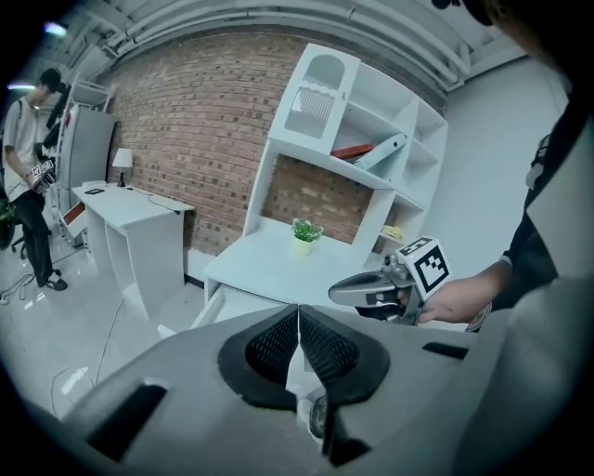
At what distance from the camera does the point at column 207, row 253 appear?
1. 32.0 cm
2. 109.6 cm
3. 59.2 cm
2
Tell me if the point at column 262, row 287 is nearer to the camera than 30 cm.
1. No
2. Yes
1
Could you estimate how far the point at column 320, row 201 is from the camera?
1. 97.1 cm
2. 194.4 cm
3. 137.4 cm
1
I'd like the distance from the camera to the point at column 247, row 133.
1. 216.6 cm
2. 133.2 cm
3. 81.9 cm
3
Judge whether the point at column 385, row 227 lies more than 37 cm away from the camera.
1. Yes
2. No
1
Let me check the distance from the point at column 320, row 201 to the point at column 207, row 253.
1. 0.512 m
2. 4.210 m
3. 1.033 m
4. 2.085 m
3
